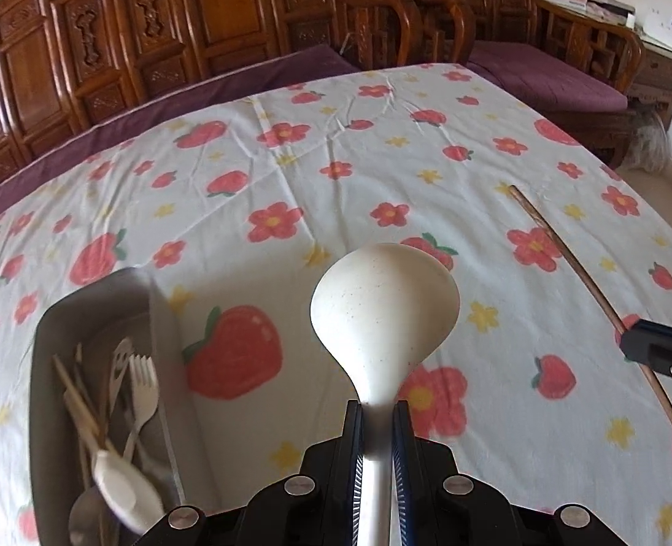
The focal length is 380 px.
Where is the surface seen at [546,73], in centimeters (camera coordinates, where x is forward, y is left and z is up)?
(86.0, -57.9, 60.4)

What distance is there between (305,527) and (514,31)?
163.5 centimetres

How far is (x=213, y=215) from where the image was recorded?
1.222ft

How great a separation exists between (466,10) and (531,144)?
45.4 centimetres

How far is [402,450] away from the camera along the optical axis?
0.084 metres

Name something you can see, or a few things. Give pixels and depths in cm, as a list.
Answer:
- white ladle (385, 307): 12.1 cm
- grey metal tray (169, 330): 25.4 cm
- chopstick (569, 256): 29.6 cm

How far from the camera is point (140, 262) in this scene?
1.128 feet

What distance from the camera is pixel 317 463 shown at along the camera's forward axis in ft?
0.271

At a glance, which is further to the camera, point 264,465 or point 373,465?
point 264,465

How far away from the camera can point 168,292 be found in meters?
0.313

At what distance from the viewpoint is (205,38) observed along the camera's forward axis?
977 millimetres

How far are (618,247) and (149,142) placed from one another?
0.646 m

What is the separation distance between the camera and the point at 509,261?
0.297 metres

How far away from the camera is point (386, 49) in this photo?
77.3 centimetres

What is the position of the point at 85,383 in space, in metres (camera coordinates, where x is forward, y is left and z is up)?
(0.258, 0.215, -0.084)

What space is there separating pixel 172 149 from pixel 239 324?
34.4 centimetres

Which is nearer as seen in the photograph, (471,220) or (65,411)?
(65,411)

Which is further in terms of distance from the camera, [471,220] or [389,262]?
[471,220]
